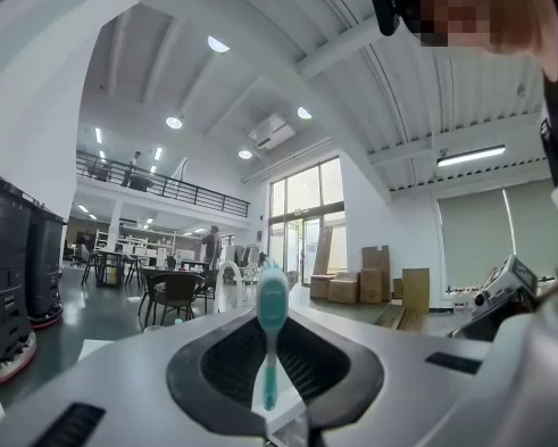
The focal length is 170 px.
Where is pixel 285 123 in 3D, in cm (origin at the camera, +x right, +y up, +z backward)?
(23.5, 304.6, -477.1)

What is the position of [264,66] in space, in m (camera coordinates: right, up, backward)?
(-0.103, 1.272, -1.089)

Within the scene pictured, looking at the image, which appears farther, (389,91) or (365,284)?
(365,284)

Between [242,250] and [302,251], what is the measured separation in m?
2.49

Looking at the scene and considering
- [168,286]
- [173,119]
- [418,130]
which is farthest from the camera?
[173,119]

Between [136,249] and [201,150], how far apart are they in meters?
4.04

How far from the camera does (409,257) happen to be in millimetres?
3442

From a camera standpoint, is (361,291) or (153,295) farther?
(361,291)

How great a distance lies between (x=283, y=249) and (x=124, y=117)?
22.026ft

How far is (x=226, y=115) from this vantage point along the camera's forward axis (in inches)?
179.81

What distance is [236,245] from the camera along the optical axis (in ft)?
22.84

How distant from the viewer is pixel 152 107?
3.96 m

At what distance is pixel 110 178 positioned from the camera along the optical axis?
3.74 metres

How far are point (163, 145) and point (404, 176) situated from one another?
6815 millimetres

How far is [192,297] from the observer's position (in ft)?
4.70

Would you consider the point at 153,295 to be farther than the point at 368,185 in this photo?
No

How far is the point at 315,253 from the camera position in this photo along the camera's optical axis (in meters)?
5.19

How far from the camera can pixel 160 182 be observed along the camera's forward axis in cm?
487.1

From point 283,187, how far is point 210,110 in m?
3.68

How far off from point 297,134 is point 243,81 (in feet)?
8.18

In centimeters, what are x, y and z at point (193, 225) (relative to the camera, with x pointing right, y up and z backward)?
(-307.8, -9.2, -577.7)

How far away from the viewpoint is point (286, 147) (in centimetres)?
569.5

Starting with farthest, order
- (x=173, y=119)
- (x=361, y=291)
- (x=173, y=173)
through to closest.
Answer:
(x=173, y=173)
(x=173, y=119)
(x=361, y=291)
